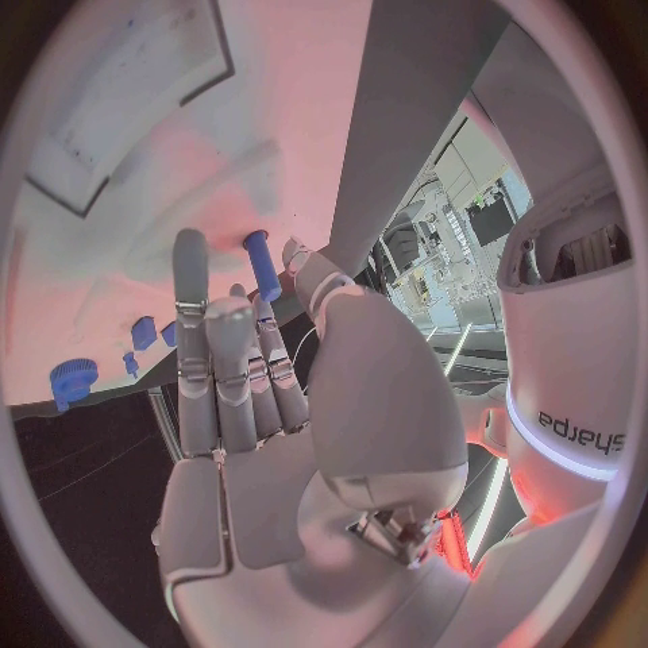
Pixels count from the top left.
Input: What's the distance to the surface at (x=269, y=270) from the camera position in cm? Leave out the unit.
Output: 12.6
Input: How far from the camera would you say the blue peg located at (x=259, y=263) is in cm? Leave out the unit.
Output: 12.5
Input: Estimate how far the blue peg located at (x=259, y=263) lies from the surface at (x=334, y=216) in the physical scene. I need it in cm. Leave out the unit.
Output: 10.6
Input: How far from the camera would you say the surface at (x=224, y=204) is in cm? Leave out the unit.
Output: 9.1
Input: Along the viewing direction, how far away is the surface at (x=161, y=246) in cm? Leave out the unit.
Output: 8.1
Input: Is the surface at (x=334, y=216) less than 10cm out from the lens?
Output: No.
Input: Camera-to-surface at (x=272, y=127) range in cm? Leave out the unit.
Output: 6.9
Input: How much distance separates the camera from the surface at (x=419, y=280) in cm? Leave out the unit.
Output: 292.6
